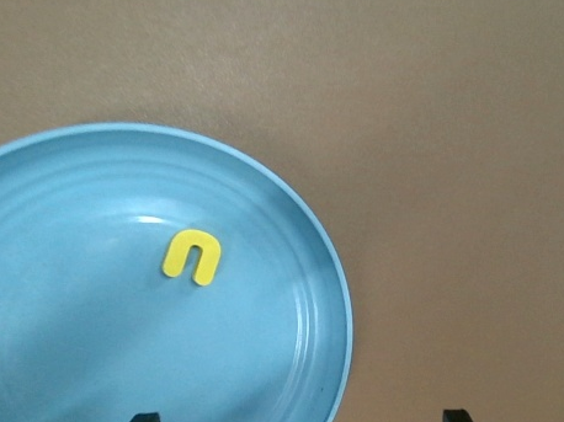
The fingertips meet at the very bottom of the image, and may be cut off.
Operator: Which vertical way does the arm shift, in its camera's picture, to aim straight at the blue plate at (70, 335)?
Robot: Go up.
